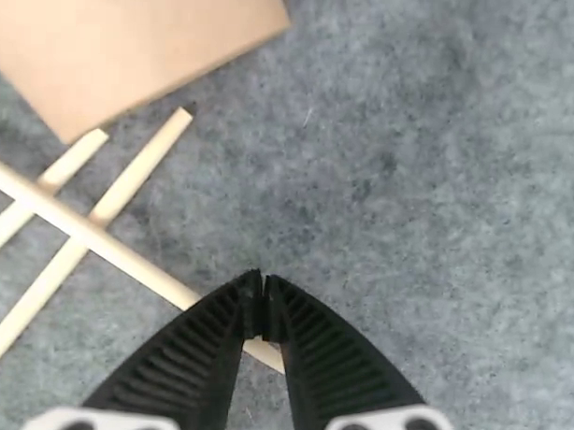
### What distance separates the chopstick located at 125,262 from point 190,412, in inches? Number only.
2.1

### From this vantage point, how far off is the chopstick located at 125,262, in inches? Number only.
4.6

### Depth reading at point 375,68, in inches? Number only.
4.7

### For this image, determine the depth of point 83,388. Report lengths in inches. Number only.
5.1

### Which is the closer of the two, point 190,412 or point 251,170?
point 190,412

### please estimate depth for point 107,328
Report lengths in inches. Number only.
5.0

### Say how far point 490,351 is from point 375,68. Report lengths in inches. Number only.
3.9

